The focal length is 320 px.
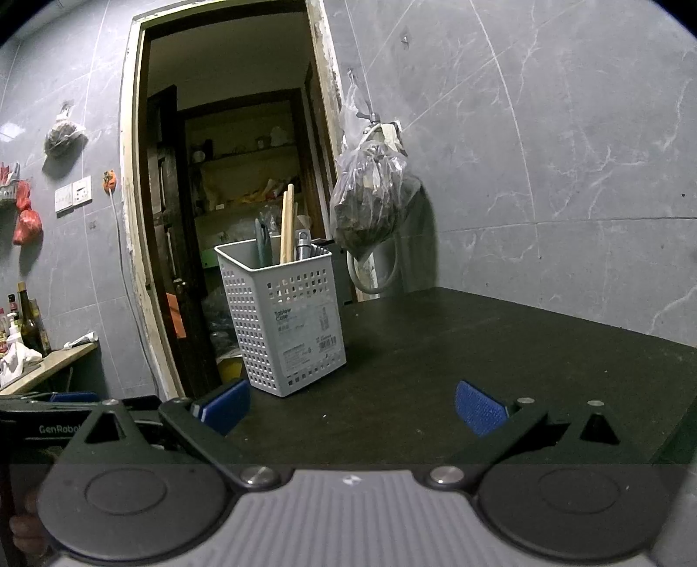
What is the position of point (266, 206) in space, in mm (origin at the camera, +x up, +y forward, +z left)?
(667, 2106, 603)

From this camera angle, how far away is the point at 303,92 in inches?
76.38

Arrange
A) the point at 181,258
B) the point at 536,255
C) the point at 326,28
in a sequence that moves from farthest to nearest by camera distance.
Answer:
the point at 181,258, the point at 326,28, the point at 536,255

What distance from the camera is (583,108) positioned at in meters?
0.282

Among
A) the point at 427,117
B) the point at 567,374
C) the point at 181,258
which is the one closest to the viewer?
the point at 567,374

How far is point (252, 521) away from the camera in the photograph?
4.1 cm

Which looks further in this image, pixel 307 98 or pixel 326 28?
pixel 307 98

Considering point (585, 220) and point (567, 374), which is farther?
point (585, 220)

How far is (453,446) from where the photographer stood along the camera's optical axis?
208 mm

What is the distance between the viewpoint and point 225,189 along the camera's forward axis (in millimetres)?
2018

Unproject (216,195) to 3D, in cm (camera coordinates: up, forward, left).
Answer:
(74.4, 200.0, 94.7)

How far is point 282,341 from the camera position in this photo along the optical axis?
33.2 cm

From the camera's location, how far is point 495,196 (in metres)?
0.526

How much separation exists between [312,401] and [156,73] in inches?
79.61

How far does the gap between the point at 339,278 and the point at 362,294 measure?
1.228 ft

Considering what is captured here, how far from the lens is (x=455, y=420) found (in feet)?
0.786

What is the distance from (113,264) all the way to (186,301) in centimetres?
79.6

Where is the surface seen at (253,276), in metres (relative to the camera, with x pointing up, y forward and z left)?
(0.027, 0.305, 0.098)

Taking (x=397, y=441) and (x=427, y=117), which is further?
(x=427, y=117)

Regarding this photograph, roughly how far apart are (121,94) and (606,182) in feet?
4.432

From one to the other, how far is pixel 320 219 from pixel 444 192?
154.3cm

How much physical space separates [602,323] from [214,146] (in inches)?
94.15

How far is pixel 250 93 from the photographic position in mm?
1881
